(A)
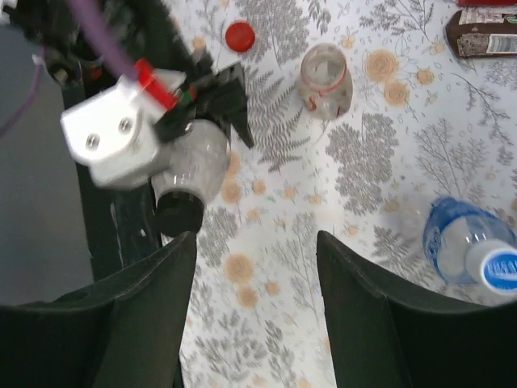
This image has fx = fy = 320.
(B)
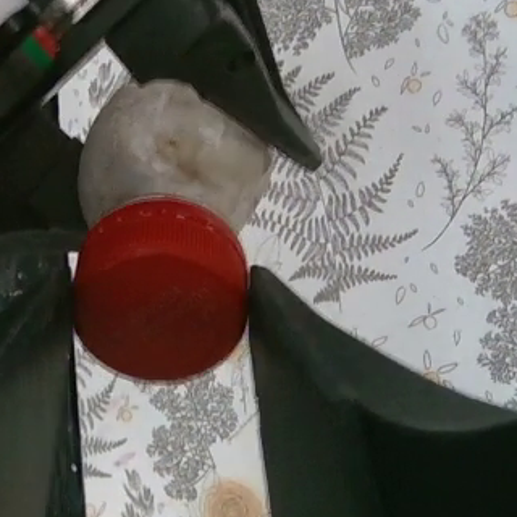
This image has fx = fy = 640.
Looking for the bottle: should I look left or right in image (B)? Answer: left
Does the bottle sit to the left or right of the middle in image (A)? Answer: right
